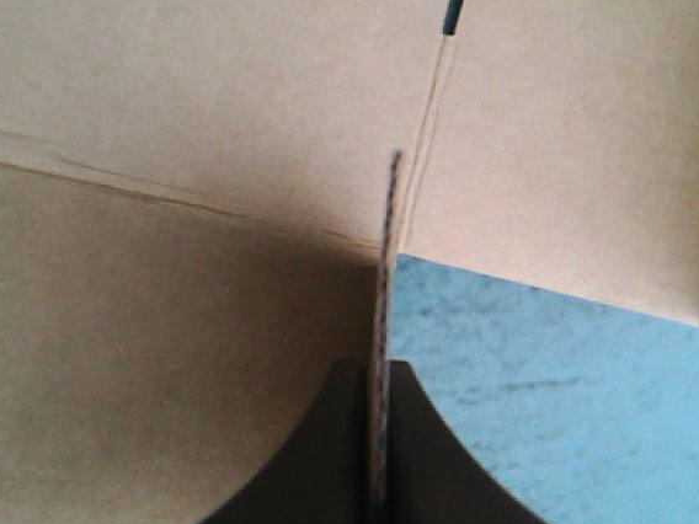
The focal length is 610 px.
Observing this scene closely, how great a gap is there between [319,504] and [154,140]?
0.109 m

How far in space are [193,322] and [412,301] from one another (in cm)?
6.3

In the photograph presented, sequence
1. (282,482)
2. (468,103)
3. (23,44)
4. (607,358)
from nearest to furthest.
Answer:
(282,482) < (23,44) < (468,103) < (607,358)

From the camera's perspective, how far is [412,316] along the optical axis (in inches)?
7.15

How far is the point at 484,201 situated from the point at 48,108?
4.54 inches

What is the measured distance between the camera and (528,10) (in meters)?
0.166

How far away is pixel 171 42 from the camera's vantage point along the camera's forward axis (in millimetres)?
150

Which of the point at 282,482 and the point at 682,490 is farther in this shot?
the point at 682,490

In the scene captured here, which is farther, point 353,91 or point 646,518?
point 646,518

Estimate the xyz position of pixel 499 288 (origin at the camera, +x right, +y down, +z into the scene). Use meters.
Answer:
(0.046, 0.008, 0.186)

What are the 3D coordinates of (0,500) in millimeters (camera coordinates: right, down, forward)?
(-89, 61, 161)

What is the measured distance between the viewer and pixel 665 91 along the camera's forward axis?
0.179 m

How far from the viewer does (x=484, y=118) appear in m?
0.169

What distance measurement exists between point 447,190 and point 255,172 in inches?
2.11

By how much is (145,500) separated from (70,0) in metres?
0.128

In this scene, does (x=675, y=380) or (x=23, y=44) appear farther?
(x=675, y=380)

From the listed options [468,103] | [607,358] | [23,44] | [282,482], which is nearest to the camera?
[282,482]

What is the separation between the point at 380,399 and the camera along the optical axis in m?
0.103

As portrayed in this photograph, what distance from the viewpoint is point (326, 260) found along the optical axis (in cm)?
16.7

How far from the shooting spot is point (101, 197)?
153 millimetres

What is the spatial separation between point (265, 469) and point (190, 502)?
0.338 feet

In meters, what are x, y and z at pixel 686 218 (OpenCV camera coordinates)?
(0.106, -0.014, 0.189)

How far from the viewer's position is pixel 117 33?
14.7cm
